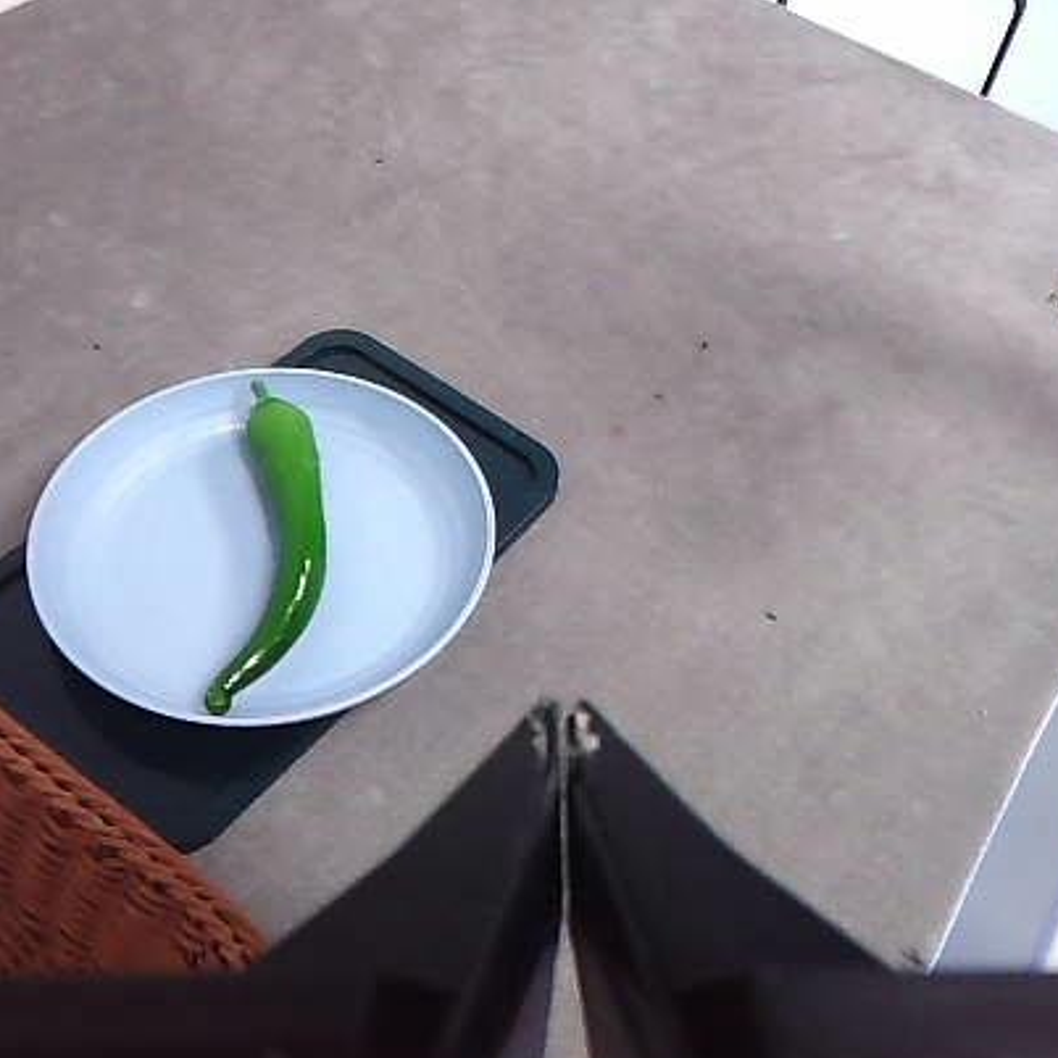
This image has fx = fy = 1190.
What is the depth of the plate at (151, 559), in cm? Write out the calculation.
Actual size: about 20.3 cm
Edges: (27, 547), (493, 547)
Size in the image = 493 - 27 = 466 px
Distance from the camera = focal length * actual size / size in the image = 1190 * 20.3 / 466 = 51.8 cm
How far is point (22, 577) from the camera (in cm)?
53.0
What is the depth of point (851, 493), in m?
0.628
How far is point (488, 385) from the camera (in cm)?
64.7
